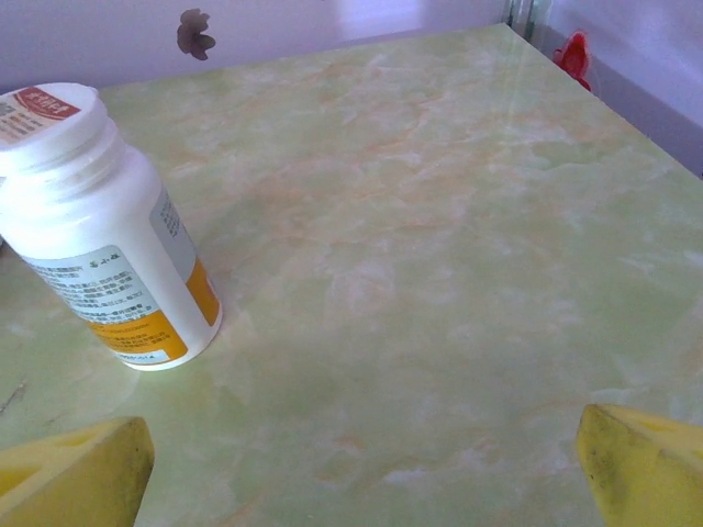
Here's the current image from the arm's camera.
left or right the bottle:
left
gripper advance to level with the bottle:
5 centimeters
